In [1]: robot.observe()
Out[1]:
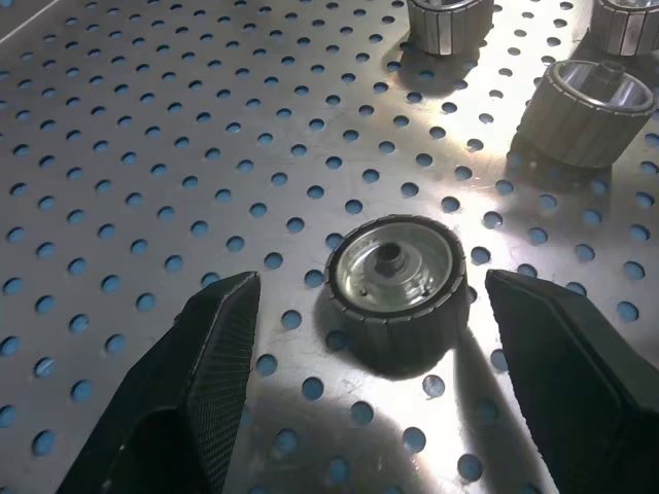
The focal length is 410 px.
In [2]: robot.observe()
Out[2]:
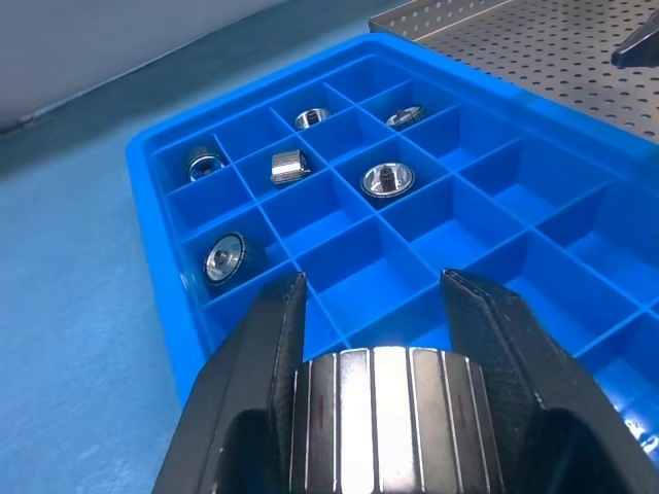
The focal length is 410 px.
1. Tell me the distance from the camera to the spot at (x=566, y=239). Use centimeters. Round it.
approx. 21 cm
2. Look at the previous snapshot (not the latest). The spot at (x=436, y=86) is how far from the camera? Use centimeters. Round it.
approx. 17 cm
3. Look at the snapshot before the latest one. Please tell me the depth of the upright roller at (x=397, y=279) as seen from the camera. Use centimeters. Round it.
approx. 10 cm
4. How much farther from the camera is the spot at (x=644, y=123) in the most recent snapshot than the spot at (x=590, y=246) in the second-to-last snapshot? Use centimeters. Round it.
15 cm
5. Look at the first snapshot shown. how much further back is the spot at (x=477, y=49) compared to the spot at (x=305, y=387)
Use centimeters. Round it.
approx. 7 cm
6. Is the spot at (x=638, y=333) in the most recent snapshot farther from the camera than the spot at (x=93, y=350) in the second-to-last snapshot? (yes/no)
yes
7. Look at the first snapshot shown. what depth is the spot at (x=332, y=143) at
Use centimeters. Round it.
approx. 15 cm
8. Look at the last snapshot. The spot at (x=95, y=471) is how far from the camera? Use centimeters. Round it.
approx. 20 cm
